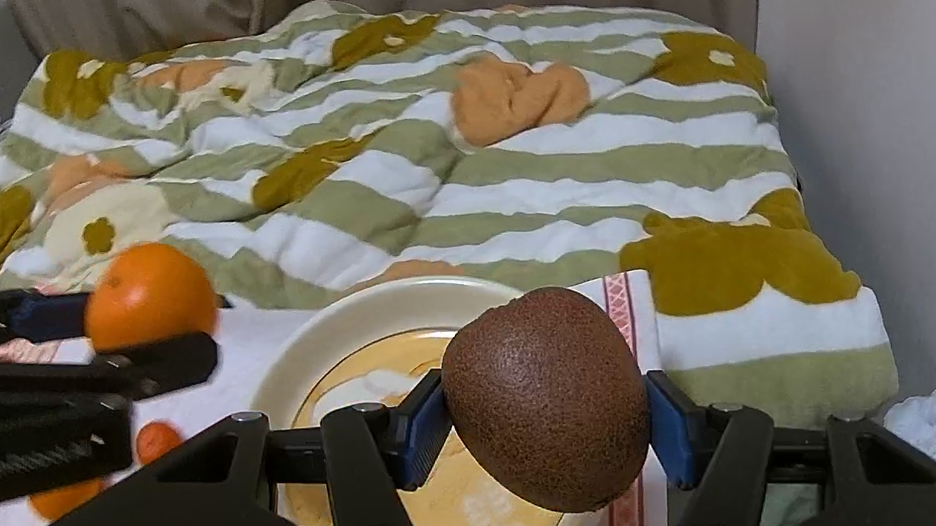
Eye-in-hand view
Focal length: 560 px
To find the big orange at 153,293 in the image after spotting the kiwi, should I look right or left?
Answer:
left
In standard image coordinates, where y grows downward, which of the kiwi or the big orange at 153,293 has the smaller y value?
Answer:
the big orange
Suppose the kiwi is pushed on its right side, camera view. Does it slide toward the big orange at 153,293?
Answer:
yes
